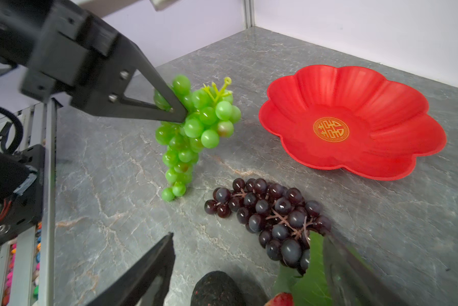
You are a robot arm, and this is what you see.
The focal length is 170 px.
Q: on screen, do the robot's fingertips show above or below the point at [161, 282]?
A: above
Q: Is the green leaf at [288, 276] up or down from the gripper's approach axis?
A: down
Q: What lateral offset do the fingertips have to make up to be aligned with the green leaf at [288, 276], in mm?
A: 46 mm to the right
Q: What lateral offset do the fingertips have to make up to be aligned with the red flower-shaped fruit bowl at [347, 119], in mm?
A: 190 mm to the right
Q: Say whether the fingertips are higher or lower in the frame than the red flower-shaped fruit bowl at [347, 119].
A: lower
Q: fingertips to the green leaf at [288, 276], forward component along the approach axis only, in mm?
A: roughly 45 mm
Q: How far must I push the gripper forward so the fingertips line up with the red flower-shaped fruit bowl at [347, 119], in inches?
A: roughly 9.5 in
